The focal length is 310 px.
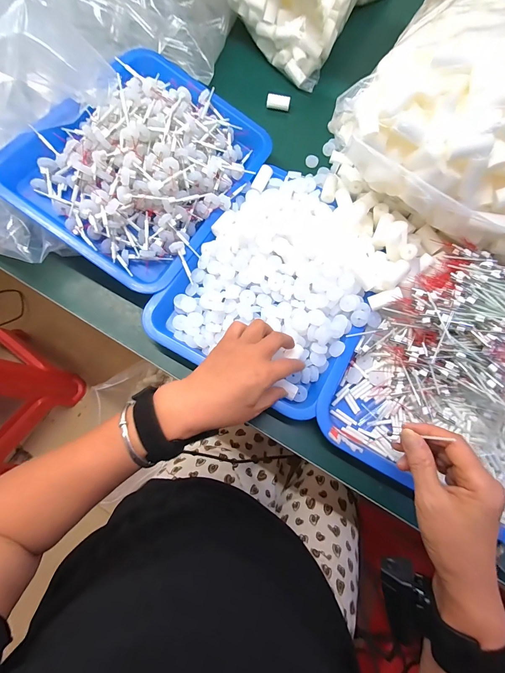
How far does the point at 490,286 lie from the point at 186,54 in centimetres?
62.7

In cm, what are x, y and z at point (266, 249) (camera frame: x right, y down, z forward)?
(2.0, -12.2, 42.7)

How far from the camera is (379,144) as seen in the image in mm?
350

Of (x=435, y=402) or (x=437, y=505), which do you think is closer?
(x=437, y=505)

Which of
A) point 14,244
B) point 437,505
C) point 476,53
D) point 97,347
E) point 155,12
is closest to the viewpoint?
point 437,505

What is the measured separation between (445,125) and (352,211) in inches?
5.28

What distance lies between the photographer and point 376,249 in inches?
16.57

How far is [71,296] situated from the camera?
451 mm

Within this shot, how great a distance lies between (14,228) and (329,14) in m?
0.614

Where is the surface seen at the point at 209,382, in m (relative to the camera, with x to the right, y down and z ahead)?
(-0.041, 0.045, 0.299)

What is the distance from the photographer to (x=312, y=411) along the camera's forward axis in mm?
371

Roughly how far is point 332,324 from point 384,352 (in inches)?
3.22

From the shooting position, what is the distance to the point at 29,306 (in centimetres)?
122.4

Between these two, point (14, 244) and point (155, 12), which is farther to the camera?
point (155, 12)

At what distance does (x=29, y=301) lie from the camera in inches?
48.14

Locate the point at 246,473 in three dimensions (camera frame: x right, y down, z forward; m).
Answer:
(-0.010, 0.238, 0.533)

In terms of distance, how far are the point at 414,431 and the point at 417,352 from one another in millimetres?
132

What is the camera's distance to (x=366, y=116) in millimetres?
334

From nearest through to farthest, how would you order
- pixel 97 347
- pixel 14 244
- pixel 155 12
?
pixel 14 244 → pixel 155 12 → pixel 97 347

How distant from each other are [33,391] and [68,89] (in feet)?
2.649

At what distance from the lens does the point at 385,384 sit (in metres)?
0.401

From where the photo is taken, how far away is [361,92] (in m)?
0.333
